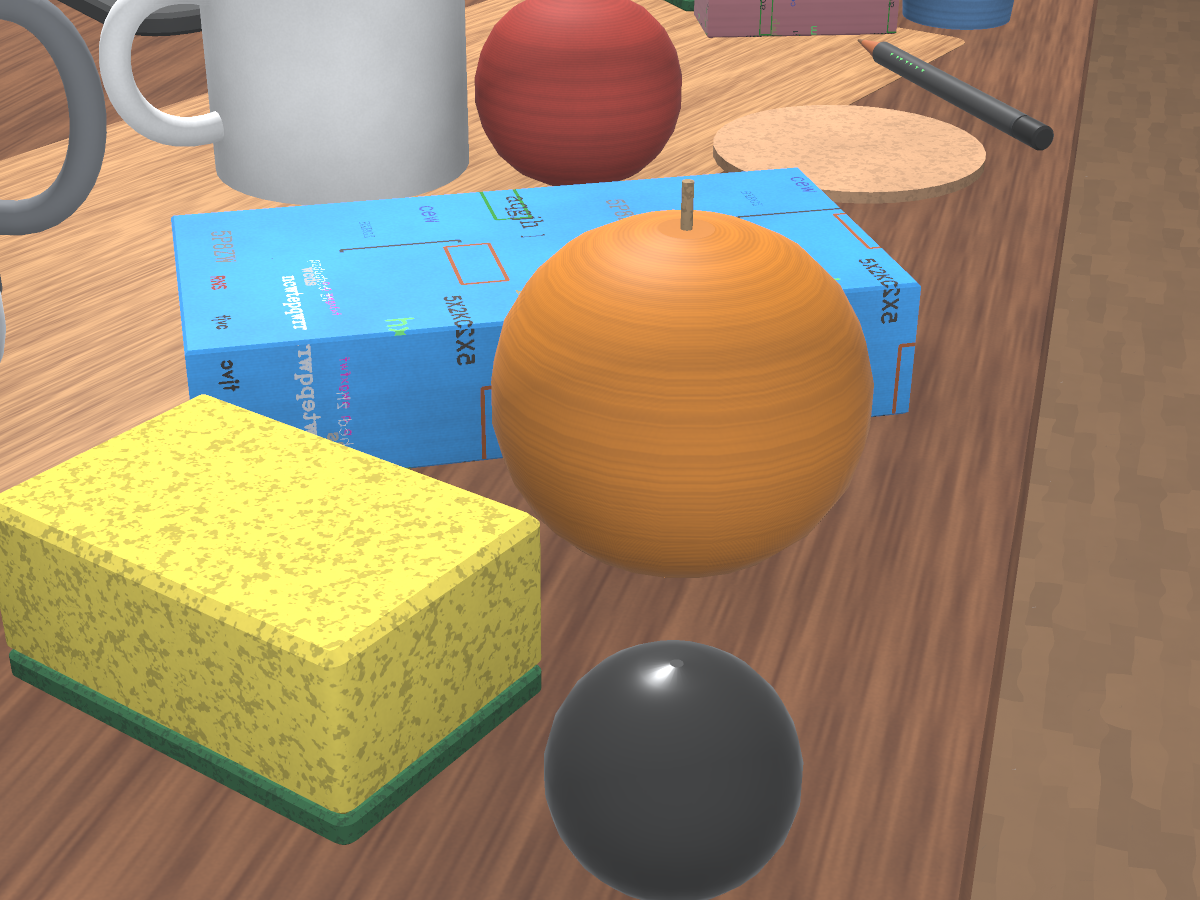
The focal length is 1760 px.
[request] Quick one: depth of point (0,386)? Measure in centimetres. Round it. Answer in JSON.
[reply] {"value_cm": 46}
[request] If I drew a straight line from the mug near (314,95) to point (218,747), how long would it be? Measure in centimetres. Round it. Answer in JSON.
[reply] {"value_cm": 30}
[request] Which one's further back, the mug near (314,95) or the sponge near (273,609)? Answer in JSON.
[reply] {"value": "mug"}
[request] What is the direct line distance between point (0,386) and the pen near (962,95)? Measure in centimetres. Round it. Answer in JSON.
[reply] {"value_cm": 38}
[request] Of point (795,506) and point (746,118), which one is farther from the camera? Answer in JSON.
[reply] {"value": "point (746,118)"}
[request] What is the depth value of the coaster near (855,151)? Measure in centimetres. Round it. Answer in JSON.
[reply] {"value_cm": 62}
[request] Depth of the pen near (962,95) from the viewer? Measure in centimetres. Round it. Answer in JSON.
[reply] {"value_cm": 67}
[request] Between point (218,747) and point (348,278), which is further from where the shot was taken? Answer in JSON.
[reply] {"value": "point (348,278)"}
